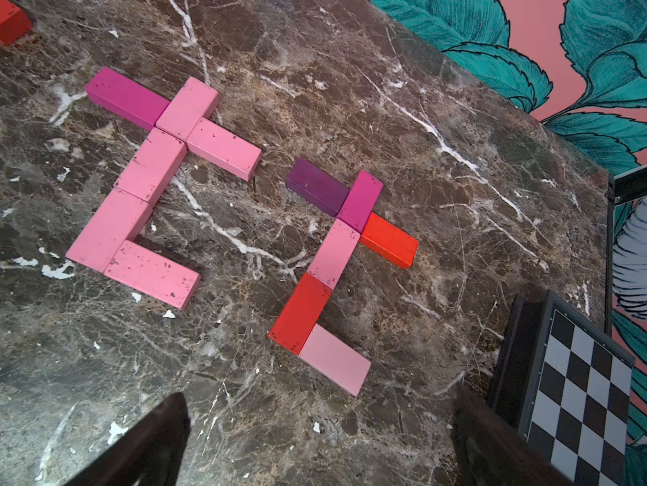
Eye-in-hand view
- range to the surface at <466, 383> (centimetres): 28
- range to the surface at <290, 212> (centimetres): 27
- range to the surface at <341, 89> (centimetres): 33
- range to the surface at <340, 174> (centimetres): 30
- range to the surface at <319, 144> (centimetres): 30
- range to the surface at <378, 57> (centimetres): 37
